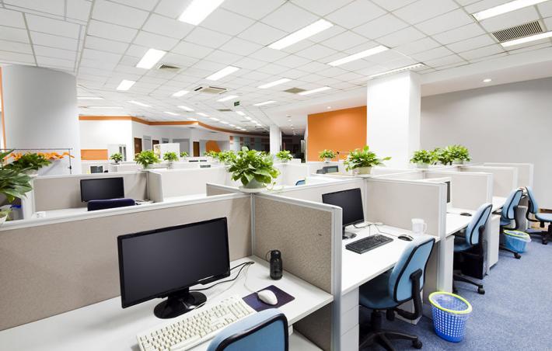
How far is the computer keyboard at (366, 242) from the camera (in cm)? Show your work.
Endpoints: (349, 250), (388, 236)
Physical size ≈ 29.3 cm
Size in the image = √((388 − 349)² + (250 − 236)²) = 41 px
Focal length ≈ 270 px
Distance = focal length × physical size ÷ size in the image = 270 × 29.3 ÷ 41 = 193.0 cm
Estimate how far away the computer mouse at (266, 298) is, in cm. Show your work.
Endpoints: (258, 291), (275, 305)
Physical size ≈ 9.6 cm
Size in the image = √((275 − 258)² + (305 − 291)²) = 22 px
Distance = focal length × physical size ÷ size in the image = 270 × 9.6 ÷ 22 = 117.8 cm
